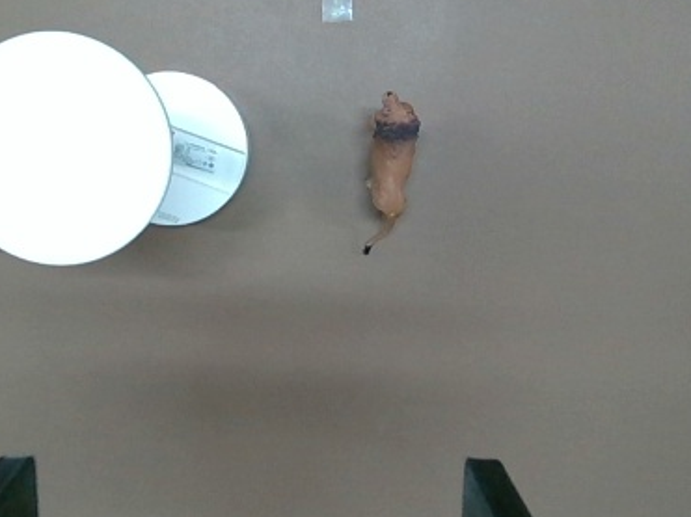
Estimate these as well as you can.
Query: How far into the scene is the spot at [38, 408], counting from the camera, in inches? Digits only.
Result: 23.6
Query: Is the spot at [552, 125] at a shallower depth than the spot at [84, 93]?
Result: no
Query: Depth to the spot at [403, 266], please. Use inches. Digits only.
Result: 23.6
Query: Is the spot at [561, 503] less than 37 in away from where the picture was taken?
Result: yes
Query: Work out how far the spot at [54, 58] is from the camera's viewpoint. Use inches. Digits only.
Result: 13.4
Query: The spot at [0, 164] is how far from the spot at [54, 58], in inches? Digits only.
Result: 2.4
